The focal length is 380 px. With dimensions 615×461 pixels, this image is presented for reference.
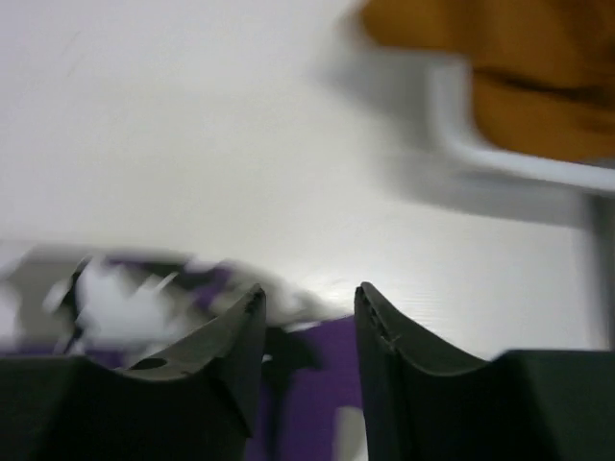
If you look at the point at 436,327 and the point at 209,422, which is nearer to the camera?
the point at 209,422

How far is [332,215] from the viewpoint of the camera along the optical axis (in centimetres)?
36.1

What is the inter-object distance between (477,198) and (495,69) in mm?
123

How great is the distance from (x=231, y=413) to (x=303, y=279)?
263 millimetres

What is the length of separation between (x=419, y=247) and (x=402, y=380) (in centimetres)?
30.8

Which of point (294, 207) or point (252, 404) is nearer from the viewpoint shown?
point (252, 404)

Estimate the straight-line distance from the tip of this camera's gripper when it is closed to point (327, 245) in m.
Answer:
0.206

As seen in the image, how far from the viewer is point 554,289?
1.188ft

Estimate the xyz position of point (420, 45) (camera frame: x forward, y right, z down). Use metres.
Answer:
(0.299, 0.086, -0.149)

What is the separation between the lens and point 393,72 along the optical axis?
1.331ft

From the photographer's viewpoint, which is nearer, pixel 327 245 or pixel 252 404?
pixel 252 404

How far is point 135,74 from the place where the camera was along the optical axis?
1.247 feet

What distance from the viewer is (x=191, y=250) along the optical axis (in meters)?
0.342

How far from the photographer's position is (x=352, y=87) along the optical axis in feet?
1.303

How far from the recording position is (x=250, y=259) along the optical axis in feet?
1.130

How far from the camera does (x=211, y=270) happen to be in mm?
339

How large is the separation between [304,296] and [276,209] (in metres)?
0.085

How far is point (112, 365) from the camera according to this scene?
1.022 feet

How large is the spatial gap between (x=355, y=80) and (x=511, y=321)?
0.941 ft

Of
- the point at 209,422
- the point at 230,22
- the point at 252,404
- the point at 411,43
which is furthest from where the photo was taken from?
the point at 230,22

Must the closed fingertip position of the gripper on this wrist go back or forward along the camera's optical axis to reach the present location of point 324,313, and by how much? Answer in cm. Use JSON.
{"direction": "forward", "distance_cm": 19.0}

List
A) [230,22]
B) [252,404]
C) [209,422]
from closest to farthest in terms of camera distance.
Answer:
1. [209,422]
2. [252,404]
3. [230,22]

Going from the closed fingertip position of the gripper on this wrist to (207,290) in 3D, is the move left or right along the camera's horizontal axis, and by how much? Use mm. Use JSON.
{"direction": "left", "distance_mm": 91}

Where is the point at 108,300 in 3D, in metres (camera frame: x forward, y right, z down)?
(0.325, -0.177, 0.058)

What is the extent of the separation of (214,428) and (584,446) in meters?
0.058

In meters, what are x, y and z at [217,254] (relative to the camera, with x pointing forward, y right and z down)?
(0.343, -0.086, 0.020)

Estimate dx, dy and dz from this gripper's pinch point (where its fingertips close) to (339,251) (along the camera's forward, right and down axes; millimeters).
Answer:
(205, 28, -6)
